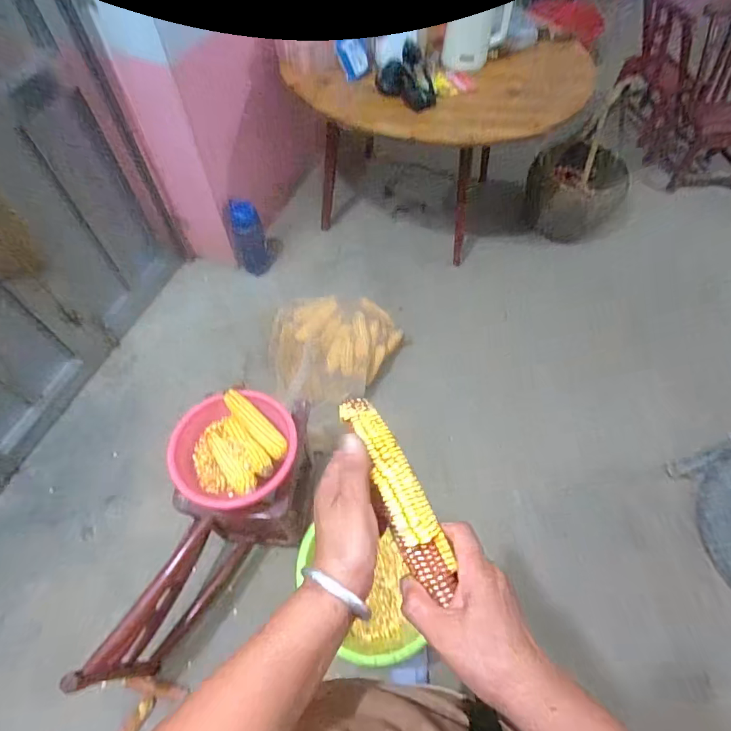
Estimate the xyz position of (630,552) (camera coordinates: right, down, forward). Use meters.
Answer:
(0.806, 0.570, 1.321)

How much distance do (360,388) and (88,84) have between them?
1.22 m

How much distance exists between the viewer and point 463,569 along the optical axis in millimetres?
341

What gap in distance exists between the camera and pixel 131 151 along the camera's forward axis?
4.830 ft

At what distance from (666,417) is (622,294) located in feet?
2.11

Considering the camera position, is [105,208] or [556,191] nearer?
[105,208]

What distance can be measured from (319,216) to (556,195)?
99.9cm

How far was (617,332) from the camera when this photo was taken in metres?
1.55

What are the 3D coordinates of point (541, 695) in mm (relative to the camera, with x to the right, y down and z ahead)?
(116, 217, 285)

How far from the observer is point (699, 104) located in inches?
76.38

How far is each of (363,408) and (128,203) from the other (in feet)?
5.12

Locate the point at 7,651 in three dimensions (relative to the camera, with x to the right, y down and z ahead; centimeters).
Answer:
(-91.8, 73.3, 111.3)

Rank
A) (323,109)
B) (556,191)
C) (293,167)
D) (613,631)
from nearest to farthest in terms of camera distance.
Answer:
(613,631) < (323,109) < (556,191) < (293,167)

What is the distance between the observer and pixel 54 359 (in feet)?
4.95

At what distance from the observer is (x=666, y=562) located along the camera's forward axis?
1.29 metres

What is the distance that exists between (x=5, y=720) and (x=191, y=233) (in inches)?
61.01

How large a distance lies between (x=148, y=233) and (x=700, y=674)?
221.8cm

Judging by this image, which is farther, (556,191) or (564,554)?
(556,191)

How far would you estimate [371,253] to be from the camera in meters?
1.88

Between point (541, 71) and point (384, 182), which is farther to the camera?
point (384, 182)

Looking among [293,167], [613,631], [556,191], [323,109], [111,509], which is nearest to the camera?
[613,631]

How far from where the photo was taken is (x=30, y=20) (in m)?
1.11

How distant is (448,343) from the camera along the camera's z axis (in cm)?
184.3
